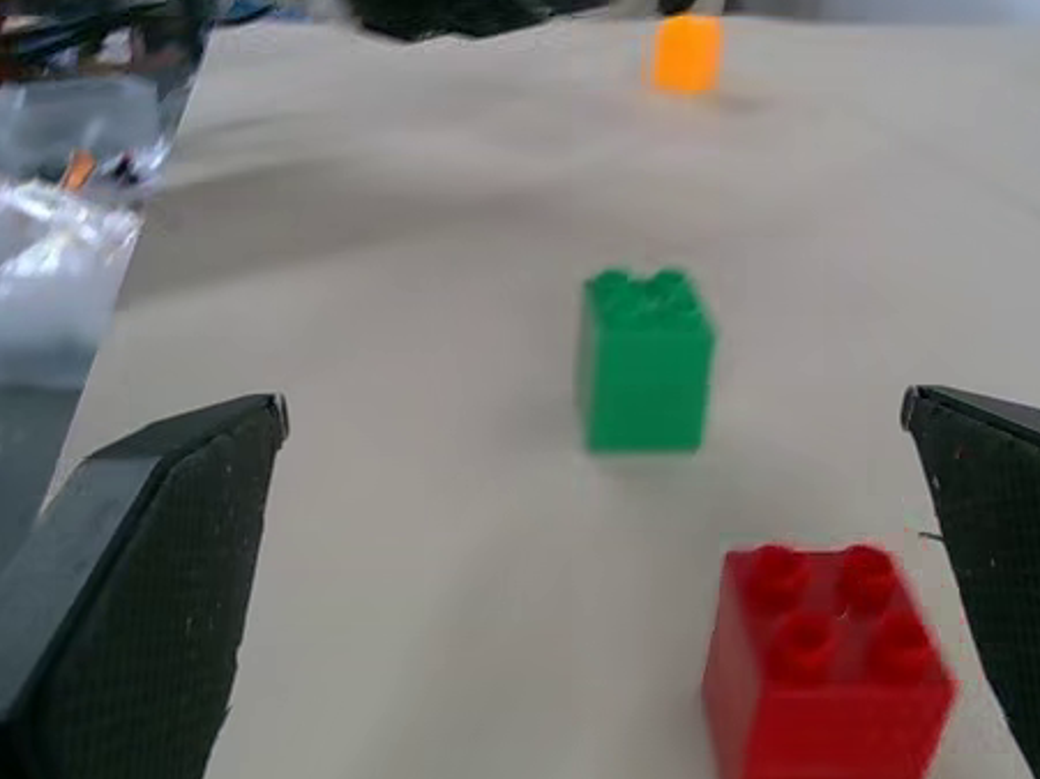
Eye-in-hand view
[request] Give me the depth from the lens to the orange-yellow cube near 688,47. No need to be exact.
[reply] 56 cm
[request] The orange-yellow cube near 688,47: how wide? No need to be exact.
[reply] 4 cm
